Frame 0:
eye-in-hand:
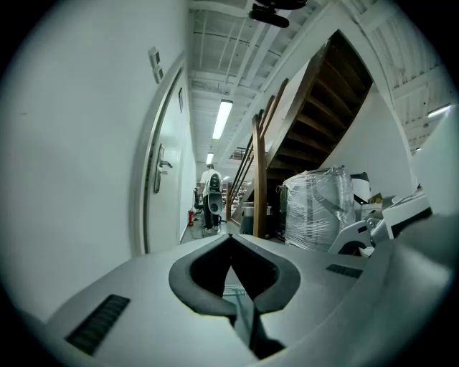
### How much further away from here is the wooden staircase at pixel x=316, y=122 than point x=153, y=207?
0.77 meters

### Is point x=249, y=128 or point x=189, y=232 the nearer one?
point x=189, y=232

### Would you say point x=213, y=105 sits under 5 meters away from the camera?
yes

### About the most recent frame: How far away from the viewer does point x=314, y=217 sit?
1.08 meters

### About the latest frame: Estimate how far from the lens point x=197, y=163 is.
4.15 meters

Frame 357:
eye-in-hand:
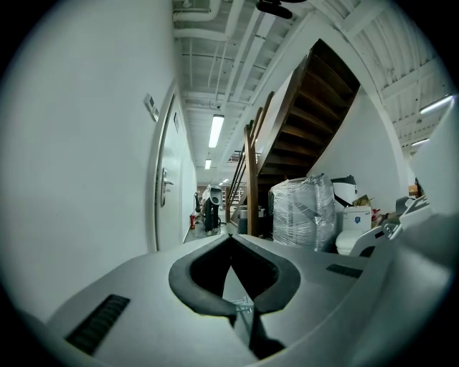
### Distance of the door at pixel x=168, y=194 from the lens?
1.45 meters

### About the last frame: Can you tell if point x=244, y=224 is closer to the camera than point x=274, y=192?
no

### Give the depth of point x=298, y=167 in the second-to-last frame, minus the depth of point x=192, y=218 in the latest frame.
-1.06 meters

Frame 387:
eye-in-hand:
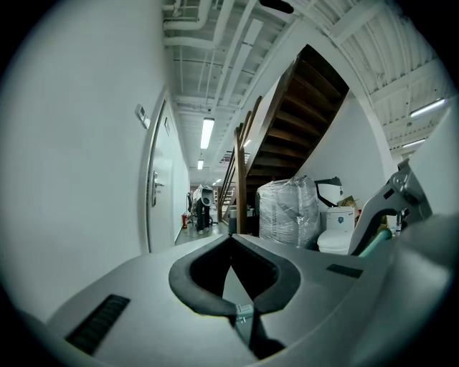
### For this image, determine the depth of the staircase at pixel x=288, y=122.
1.77 meters

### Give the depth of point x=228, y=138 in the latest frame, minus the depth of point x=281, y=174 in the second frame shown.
0.76 meters

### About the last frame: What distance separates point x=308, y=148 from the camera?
2.43 meters

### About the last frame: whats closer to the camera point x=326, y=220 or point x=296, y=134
point x=326, y=220

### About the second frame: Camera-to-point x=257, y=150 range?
2.79 meters

